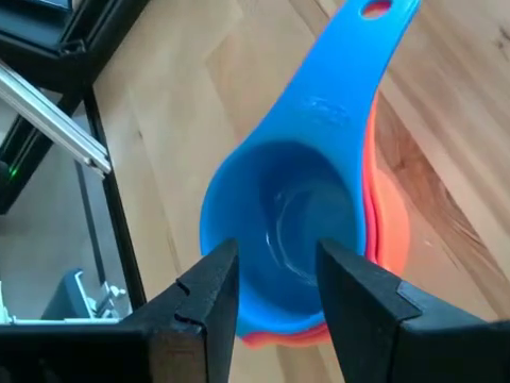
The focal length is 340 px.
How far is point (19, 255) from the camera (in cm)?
241.1
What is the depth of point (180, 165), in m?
0.263
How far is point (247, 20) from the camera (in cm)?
23.2
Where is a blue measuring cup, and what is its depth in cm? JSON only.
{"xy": [290, 228], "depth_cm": 15.3}
